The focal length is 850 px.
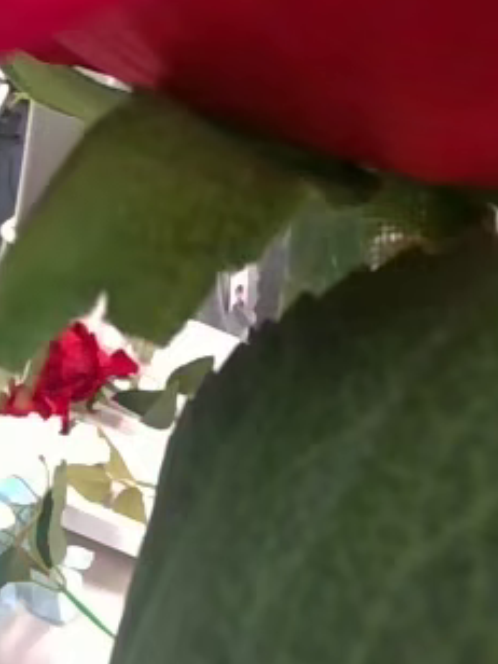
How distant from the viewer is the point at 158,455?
0.801 meters

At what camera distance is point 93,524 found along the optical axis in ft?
2.069

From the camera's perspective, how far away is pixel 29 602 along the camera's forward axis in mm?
577

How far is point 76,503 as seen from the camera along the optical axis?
636mm

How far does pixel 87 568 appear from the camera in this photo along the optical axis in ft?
2.073

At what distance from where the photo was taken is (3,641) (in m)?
0.539

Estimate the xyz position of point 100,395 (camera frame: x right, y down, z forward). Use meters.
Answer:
(-0.147, 0.062, 0.833)

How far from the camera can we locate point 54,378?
0.755 m

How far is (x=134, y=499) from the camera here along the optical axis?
0.695 meters

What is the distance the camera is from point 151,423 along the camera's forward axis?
0.833 m
